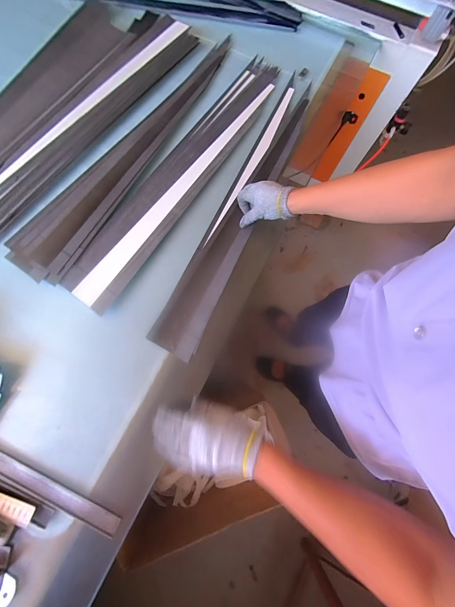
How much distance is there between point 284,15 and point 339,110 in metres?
0.363

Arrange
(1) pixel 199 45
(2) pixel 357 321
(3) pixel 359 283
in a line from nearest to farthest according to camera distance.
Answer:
(2) pixel 357 321, (3) pixel 359 283, (1) pixel 199 45

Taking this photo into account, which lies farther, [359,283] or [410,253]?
[410,253]

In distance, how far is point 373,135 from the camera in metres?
0.990

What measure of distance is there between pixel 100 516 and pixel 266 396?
88.4cm

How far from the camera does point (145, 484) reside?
0.441 m

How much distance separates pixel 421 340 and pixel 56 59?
1086 millimetres

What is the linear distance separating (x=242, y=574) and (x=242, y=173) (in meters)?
1.510

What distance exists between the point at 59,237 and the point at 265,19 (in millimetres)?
880

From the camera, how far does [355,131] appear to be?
1001 mm

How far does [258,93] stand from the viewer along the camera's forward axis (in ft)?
2.159

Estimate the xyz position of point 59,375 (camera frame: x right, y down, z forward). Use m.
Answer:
(-0.326, 0.139, 0.483)

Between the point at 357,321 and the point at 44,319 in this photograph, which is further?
the point at 44,319

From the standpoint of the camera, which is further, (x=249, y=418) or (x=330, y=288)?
(x=330, y=288)

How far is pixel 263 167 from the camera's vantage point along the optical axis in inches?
24.15

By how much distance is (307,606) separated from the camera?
1.064 m

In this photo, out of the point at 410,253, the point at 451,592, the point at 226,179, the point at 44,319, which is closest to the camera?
the point at 451,592

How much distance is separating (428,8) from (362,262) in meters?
0.924

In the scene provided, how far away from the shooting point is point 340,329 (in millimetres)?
422

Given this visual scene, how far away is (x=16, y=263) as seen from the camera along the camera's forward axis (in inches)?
20.19

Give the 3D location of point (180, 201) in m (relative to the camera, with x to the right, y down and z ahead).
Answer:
(-0.107, -0.233, 0.555)

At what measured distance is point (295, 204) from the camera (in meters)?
0.444

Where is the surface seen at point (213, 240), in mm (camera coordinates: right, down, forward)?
(-31, -141, 546)
